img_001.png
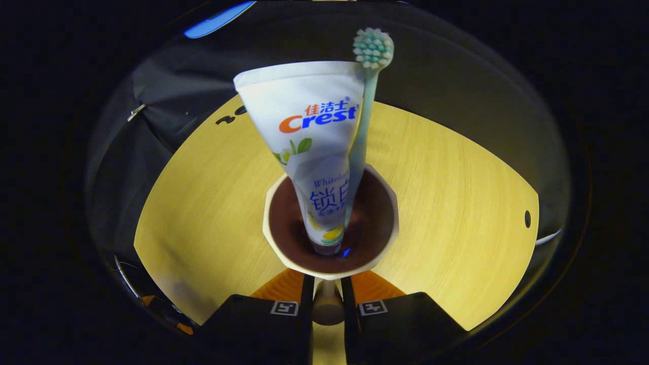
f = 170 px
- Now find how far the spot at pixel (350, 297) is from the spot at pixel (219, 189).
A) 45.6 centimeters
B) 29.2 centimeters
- B) 29.2 centimeters
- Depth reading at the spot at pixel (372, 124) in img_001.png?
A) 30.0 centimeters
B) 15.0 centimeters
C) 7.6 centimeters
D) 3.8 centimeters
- A) 30.0 centimeters
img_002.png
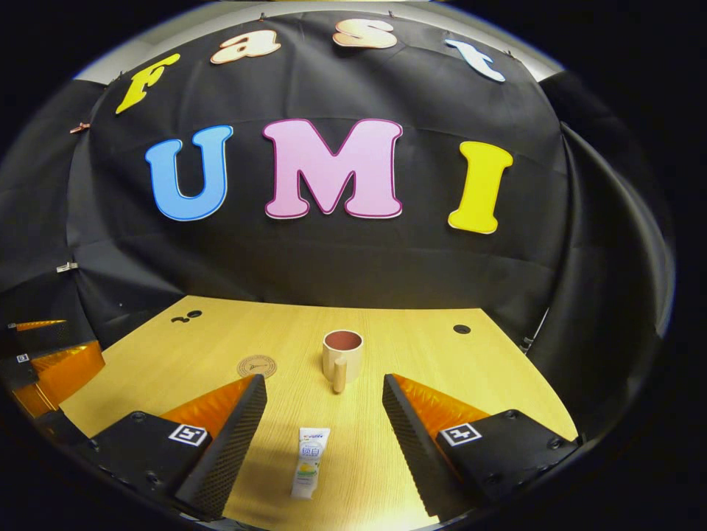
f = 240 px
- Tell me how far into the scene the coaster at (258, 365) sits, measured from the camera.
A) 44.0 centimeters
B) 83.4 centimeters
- A) 44.0 centimeters
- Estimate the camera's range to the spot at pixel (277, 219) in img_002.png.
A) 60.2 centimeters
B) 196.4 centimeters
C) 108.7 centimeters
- A) 60.2 centimeters
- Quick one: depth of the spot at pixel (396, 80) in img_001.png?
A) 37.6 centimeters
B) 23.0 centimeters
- B) 23.0 centimeters
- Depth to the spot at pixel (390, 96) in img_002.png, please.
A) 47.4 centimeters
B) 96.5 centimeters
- A) 47.4 centimeters
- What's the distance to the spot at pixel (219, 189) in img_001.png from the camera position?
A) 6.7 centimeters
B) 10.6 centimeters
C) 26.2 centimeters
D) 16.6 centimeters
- C) 26.2 centimeters
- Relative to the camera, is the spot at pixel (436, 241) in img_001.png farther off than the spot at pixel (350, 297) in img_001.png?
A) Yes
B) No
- A) Yes
